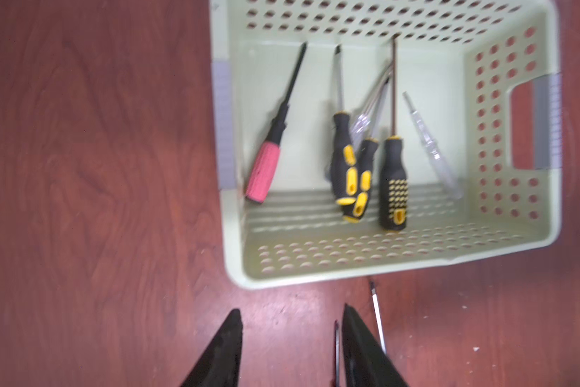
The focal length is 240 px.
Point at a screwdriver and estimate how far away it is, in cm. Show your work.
Location: (269, 150)
Opposite edges: (254, 201), (303, 42)
Size in the image = sqrt((303 - 254)**2 + (201 - 42)**2) = 166 px
Physical size ~ 16.2 cm
Distance = focal length * physical size / size in the image = 240 * 16.2 / 166 = 23.4 cm
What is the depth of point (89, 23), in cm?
21.5
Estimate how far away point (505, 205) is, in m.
0.249
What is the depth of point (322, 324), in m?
0.261
